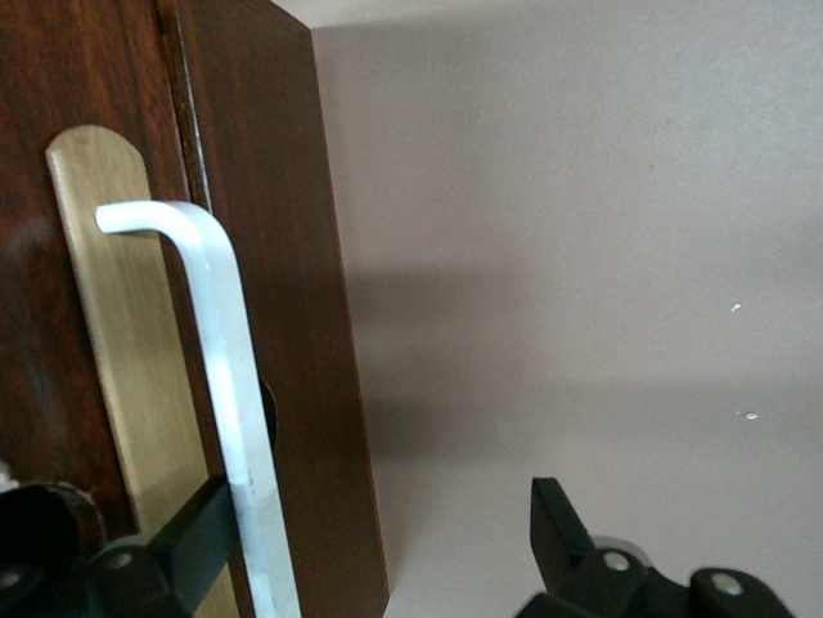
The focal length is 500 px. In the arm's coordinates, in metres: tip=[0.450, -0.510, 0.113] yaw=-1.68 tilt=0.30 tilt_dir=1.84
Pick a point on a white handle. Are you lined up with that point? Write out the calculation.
White handle: at (201, 241)
Spot straight below the gripper: (456, 383)
Offset right in the image: about -0.035 m
Offset up in the image: about 0.088 m
Image right, in the arm's axes = (cos(yaw), sin(yaw)) = (cos(-1.68), sin(-1.68)) = (-0.109, -0.994)
Image up, in the arm's axes = (-sin(yaw), cos(yaw)) = (0.994, -0.109)
Move = offset right * image right + offset up * image up = -0.035 * (-0.109, -0.994) + 0.088 * (0.994, -0.109) = (0.091, 0.025) m
Target = tip + move = (0.450, -0.510) + (0.091, 0.025) = (0.541, -0.485) m
Distance to move = sqrt(0.091^2 + 0.025^2) = 0.094 m
Lined up (within 0.02 m)? 0.094 >= 0.02, so no
